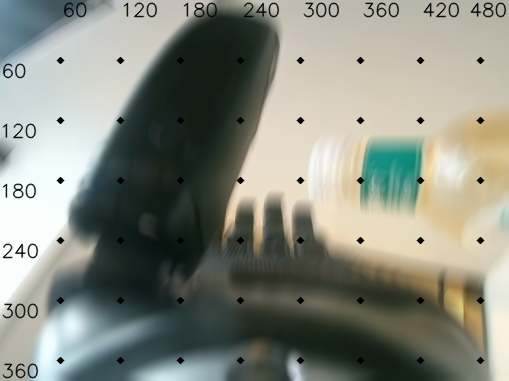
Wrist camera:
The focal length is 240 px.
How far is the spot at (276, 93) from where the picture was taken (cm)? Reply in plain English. Looks like 27.3 centimeters.
